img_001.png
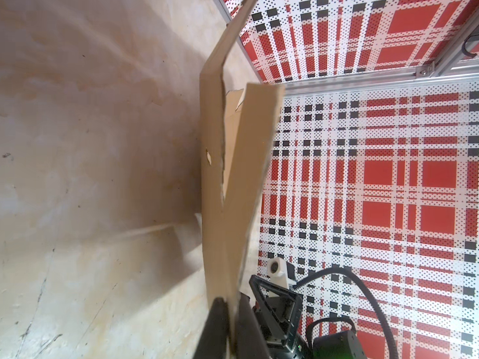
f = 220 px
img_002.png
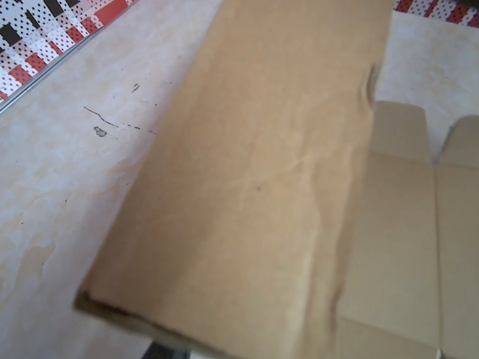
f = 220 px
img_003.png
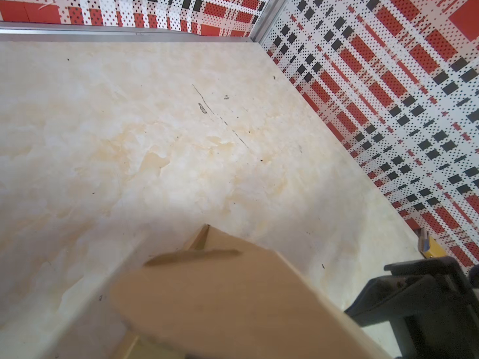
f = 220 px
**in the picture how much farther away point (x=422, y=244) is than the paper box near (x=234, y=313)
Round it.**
0.50 metres

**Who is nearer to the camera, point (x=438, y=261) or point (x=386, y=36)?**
Point (x=438, y=261)

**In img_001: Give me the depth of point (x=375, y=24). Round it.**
0.50 metres

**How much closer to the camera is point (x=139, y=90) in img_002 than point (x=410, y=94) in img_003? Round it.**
0.27 metres

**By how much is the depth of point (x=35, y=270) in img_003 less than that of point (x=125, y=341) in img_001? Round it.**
0.06 metres

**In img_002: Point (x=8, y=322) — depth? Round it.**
0.18 metres

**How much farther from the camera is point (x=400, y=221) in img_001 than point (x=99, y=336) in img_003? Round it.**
0.48 metres

